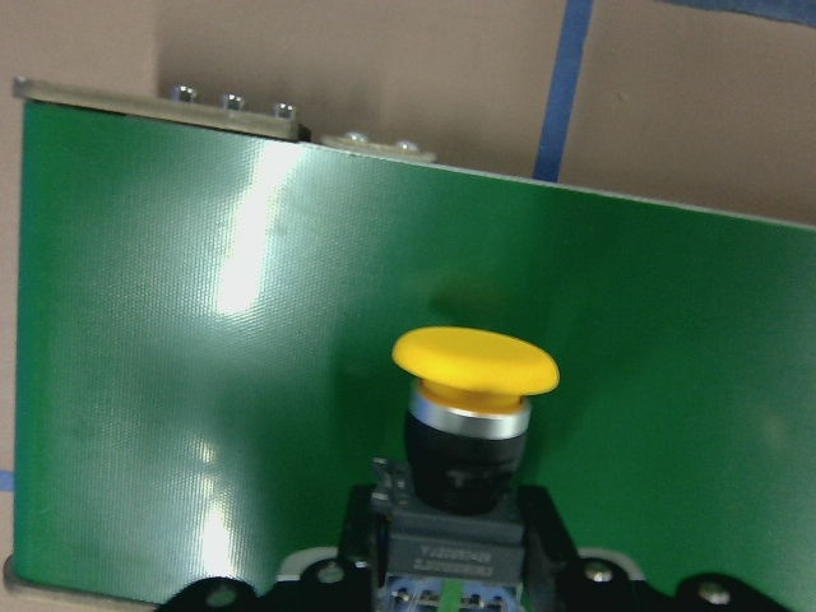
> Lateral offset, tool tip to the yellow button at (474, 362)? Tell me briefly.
Roughly 0.3 centimeters to the right.
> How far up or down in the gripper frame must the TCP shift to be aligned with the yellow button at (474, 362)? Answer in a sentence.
Jog 4.6 centimeters up.
